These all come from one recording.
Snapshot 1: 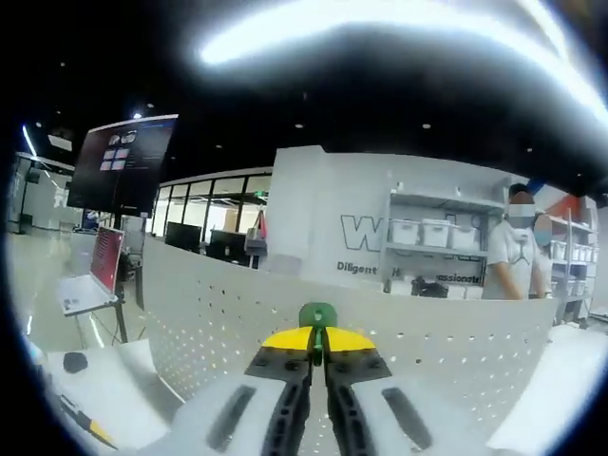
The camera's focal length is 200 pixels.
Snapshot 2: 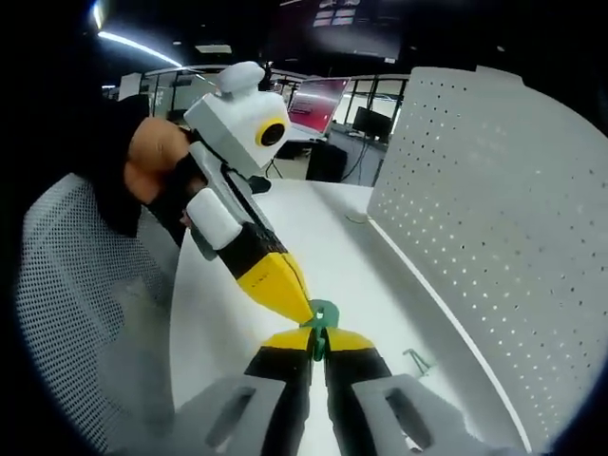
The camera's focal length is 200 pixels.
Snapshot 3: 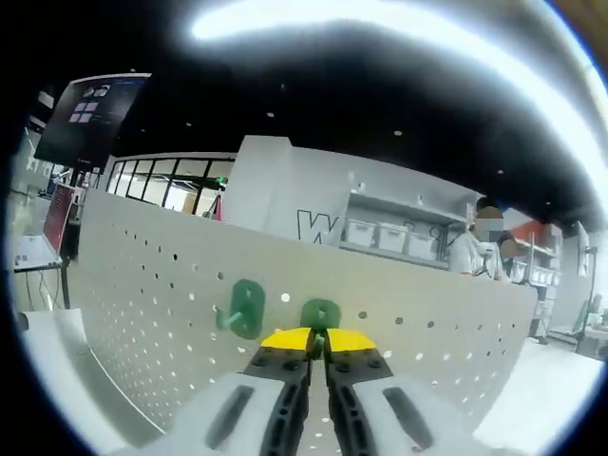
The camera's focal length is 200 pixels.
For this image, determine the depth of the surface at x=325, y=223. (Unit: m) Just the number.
2.61
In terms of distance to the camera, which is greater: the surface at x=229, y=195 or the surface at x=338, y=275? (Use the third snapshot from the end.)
surface at x=229, y=195
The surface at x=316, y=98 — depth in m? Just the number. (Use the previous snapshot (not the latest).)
0.65
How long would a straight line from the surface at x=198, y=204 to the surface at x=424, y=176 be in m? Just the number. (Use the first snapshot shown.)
4.73
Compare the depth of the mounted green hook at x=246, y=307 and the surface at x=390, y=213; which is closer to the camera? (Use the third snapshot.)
mounted green hook at x=246, y=307
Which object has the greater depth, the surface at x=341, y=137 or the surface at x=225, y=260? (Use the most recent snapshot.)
surface at x=341, y=137
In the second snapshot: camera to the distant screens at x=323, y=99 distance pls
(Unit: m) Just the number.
0.62
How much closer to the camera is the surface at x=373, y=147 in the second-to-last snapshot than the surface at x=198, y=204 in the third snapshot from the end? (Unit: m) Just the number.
2.25
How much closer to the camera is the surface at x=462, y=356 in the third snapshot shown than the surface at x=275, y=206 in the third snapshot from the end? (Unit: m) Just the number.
2.82
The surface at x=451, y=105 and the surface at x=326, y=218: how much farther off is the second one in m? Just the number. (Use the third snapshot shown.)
1.18
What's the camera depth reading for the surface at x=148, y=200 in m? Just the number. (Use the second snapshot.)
0.11
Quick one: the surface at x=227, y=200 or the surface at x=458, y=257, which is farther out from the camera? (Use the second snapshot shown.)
surface at x=458, y=257
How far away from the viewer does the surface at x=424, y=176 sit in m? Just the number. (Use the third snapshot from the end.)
2.35
